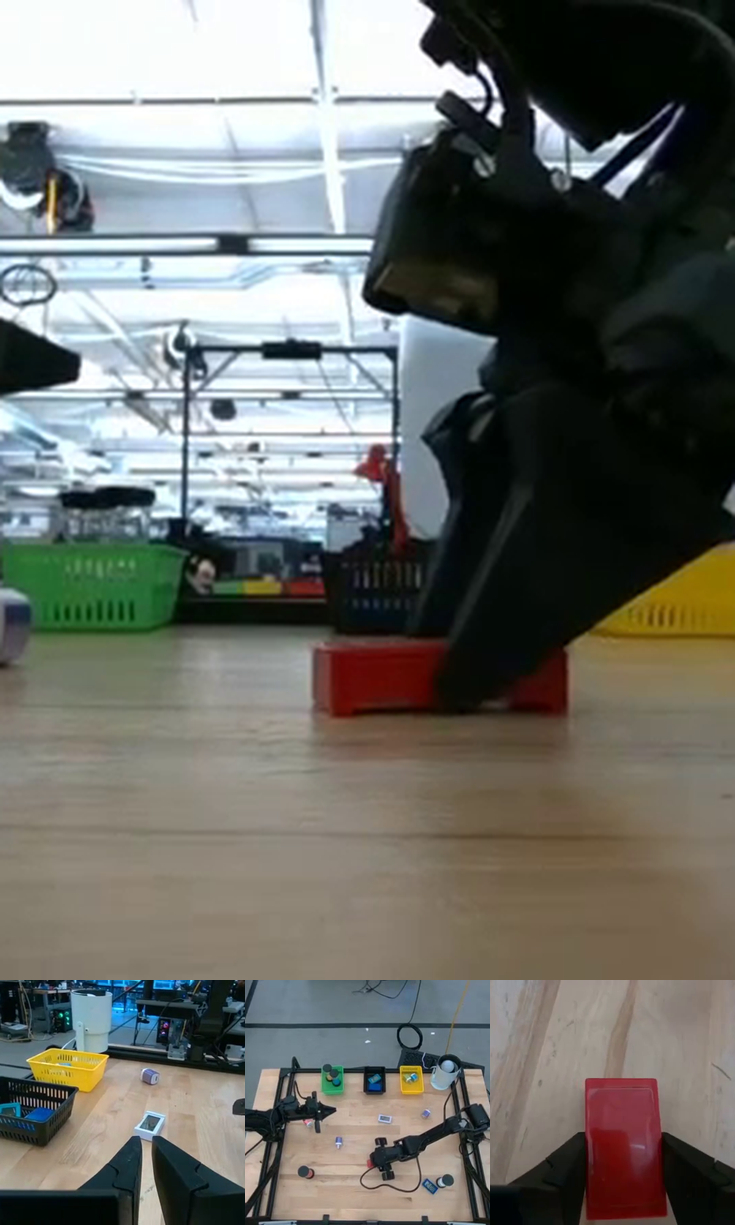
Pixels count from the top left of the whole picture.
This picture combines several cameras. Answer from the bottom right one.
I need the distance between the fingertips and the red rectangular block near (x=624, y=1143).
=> Around 14mm.
